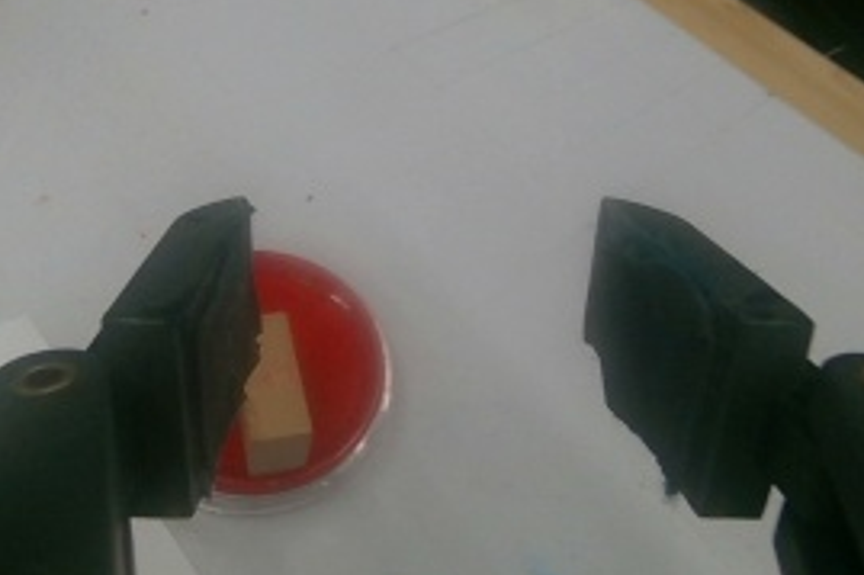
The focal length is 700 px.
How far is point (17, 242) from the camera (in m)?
0.230
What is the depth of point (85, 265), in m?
0.228
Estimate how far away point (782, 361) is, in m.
0.071
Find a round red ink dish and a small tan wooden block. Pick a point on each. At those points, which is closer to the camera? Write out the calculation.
Round red ink dish: pixel (338, 342), depth ≈ 21.2 cm
Small tan wooden block: pixel (277, 422), depth ≈ 16.6 cm
Comparison: 16.6 < 21.2
Closer to the camera: small tan wooden block
